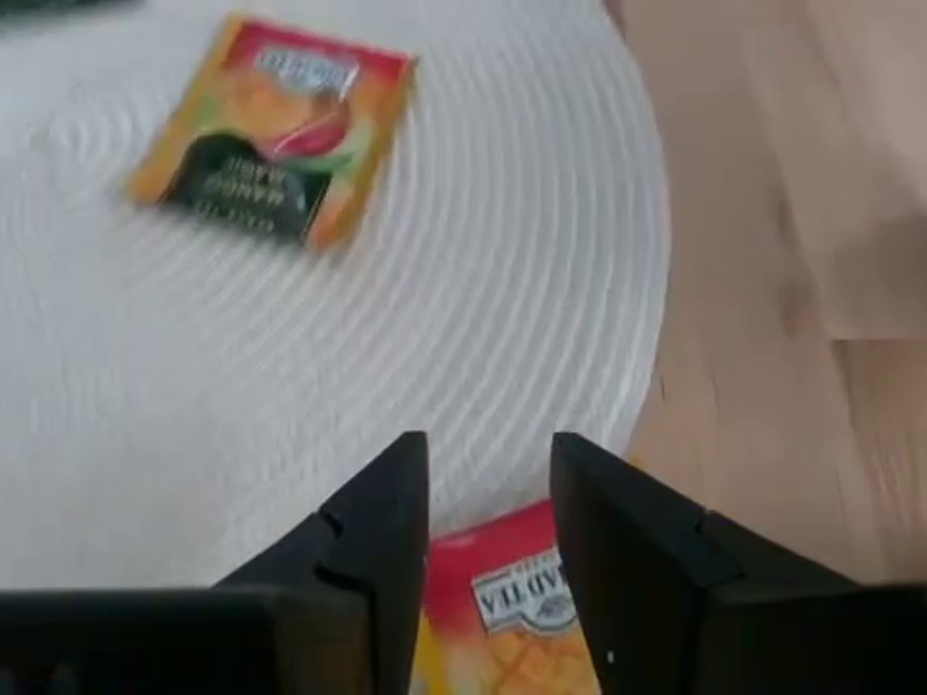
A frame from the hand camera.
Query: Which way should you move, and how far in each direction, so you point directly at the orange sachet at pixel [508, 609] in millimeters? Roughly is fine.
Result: Right 5 millimeters, down 45 millimeters.
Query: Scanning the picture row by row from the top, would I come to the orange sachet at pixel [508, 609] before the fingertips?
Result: No.
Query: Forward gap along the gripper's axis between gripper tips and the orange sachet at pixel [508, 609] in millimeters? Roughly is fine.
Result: About 12 millimeters.
